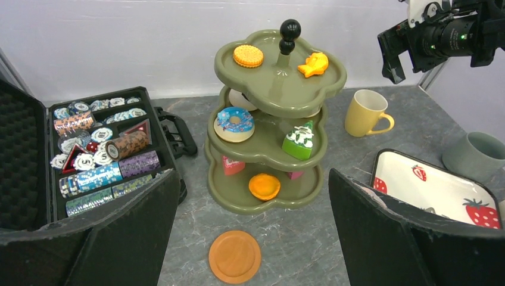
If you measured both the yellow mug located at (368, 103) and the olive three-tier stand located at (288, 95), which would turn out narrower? The yellow mug
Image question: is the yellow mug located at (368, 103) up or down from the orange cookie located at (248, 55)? Down
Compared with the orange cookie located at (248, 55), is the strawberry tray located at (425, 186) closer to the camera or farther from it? Farther
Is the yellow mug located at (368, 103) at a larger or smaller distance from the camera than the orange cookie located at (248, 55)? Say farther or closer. Farther
